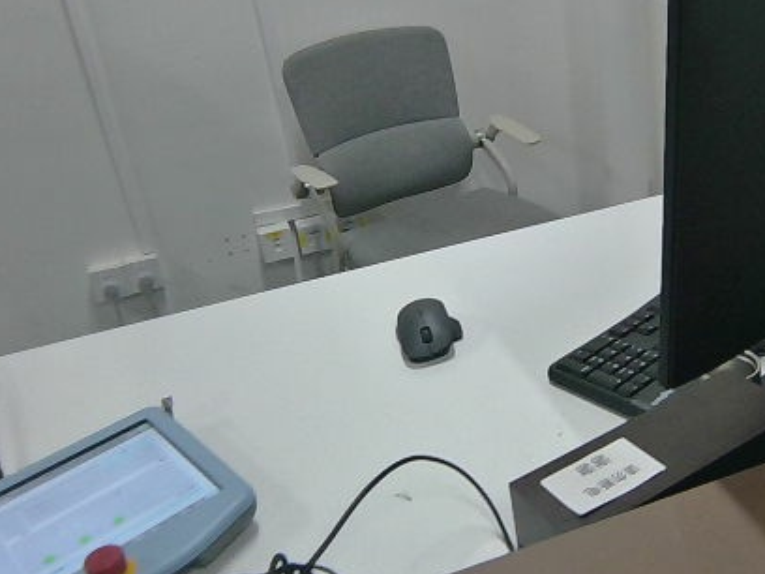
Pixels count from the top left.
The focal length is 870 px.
### Does the computer mouse @ [426, 331] measure more than 9 cm in width? (Y/N)
N

### Taking the computer mouse @ [426, 331] as reference, does the keyboard @ [610, 370] lie to the right or left of it in the picture?
right

